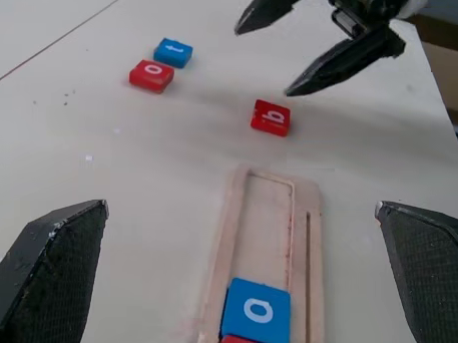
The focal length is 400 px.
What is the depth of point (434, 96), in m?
0.444
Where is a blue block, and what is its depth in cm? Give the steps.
Pixel: (257, 309)
Edge pixels: (225, 306), (288, 319)
Size in the image = √((288 - 225)² + (319 - 306)²) = 64 px
Physical size ≈ 3.1 cm
Distance = focal length × physical size / size in the image = 400 × 3.1 / 64 = 19.4 cm
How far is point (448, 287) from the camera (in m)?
0.074
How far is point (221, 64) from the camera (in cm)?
39.0
